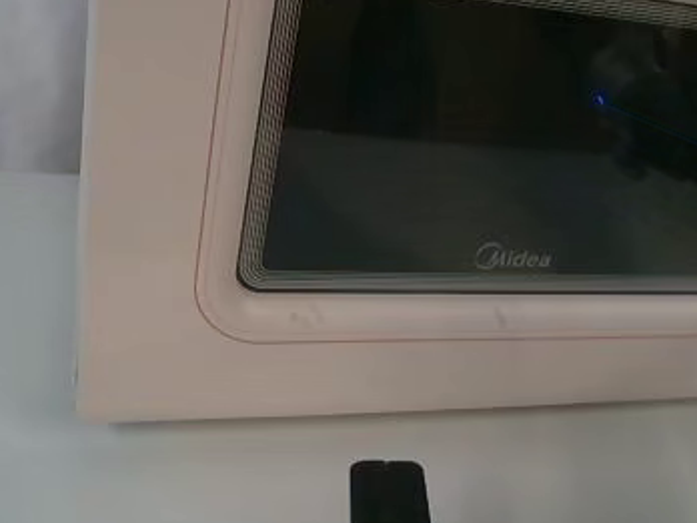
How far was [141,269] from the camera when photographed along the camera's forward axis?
10.81 inches

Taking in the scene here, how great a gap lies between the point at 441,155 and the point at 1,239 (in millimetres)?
268

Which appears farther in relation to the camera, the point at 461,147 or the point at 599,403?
the point at 599,403

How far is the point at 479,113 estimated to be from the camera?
28.4cm

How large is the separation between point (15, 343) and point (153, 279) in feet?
0.392

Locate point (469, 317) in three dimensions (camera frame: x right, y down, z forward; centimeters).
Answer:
(4.9, 2.2, 32.8)

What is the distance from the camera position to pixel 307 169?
0.277 m

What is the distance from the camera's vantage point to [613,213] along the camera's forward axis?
0.327m

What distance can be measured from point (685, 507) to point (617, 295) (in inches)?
3.62

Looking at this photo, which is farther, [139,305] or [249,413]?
[249,413]

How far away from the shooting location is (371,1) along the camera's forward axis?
0.248 metres

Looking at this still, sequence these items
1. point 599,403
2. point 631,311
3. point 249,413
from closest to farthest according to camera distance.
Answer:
point 249,413, point 631,311, point 599,403

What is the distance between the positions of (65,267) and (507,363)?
23.4cm

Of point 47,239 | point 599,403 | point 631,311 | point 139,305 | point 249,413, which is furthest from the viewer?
point 47,239

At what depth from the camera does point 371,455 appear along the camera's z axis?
0.334 m

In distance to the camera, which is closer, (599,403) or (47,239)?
(599,403)

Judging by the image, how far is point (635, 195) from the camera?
0.326 meters

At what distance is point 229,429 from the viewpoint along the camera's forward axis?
0.336 metres

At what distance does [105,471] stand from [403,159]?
0.162 m

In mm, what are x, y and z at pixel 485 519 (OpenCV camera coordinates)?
(53, 100, 317)

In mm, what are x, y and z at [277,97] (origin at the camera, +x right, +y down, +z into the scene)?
(-23, -54, 257)

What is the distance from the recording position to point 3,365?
0.346 meters

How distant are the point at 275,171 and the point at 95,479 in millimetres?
135
